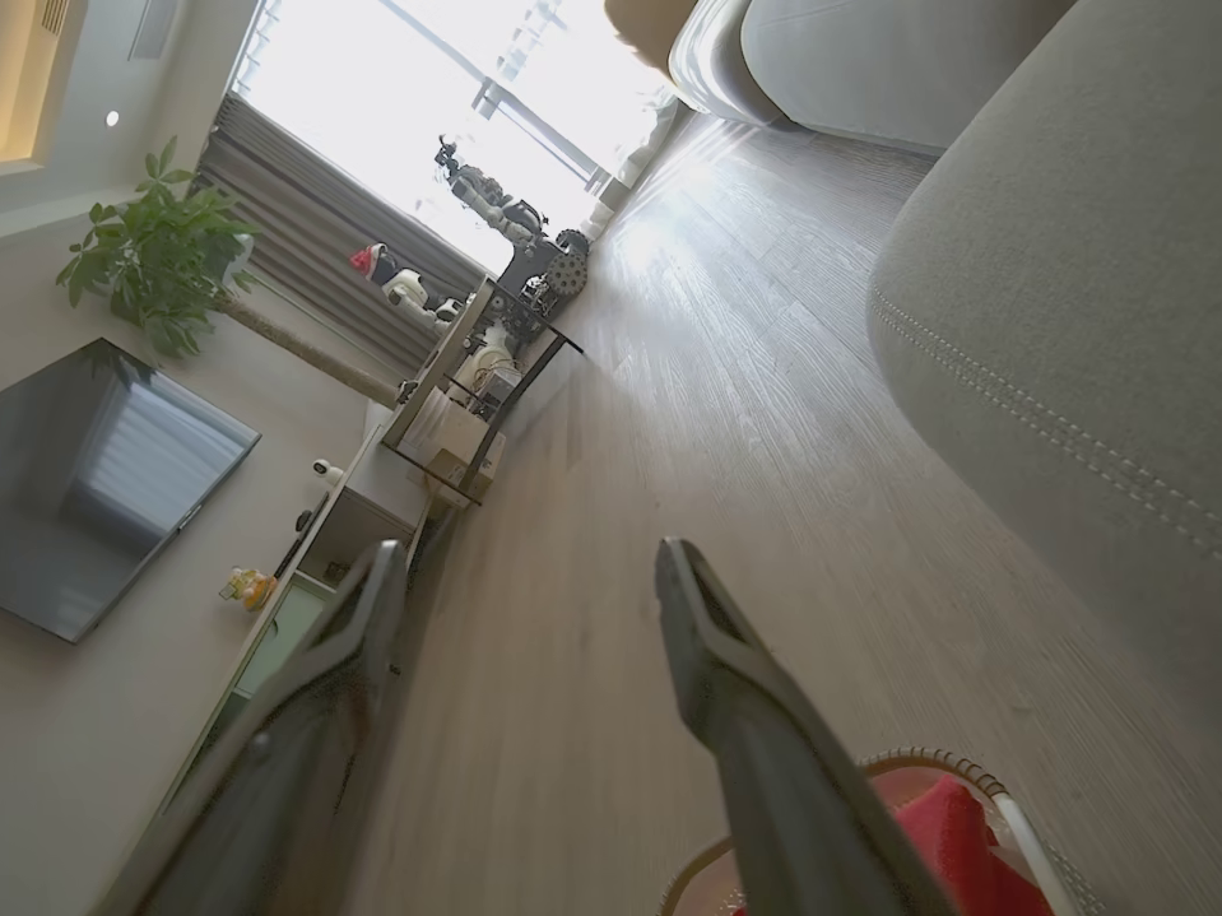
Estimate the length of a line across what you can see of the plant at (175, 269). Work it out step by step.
True size ≈ 85.0 cm
Endpoints: (103, 202), (218, 309)
Size in pixels = sqrt((218 - 103)^2 + (309 - 202)^2) = 157 px
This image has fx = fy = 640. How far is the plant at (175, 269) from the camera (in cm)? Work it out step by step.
Distance = focal length * true size / size in pixels = 640 * 85.0 / 157 = 346.5 cm
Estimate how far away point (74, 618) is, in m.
1.88
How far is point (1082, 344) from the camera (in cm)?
23.5
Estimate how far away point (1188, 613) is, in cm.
19.6
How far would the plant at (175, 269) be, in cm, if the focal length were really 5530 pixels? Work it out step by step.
Distance = focal length * true size / size in pixels = 5530 * 85.0 / 157 = 2993.9 cm
